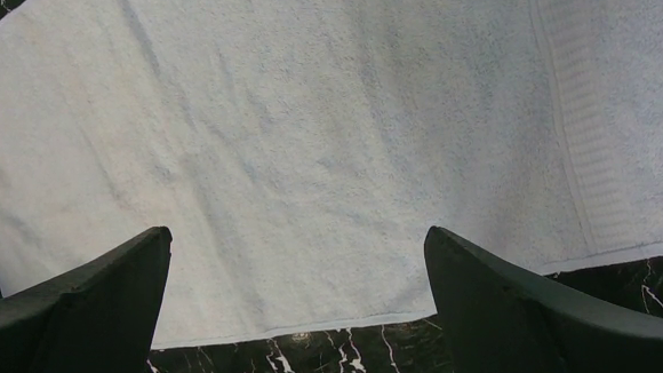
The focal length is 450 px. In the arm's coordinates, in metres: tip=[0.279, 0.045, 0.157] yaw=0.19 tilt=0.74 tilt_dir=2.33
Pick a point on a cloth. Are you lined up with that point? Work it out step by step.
Cloth: pixel (298, 84)
Where the gripper would land, going straight down: (403, 153)
Offset right in the image ≈ -0.071 m
Offset up in the image ≈ 0.040 m
Image right, in the arm's axes = (cos(yaw), sin(yaw)) = (cos(0.19), sin(0.19)) = (0.982, 0.189)
Image up, in the arm's axes = (-sin(yaw), cos(yaw)) = (-0.189, 0.982)
Move = offset right × image right + offset up × image up = -0.071 × (0.982, 0.189) + 0.040 × (-0.189, 0.982) = (-0.077, 0.026) m
Target = tip + move = (0.279, 0.045) + (-0.077, 0.026) = (0.202, 0.071) m
Distance to move = √((-0.077)² + 0.026²) = 0.081 m
Lined up (within 0.02 m)? 0.081 ≥ 0.02, so no
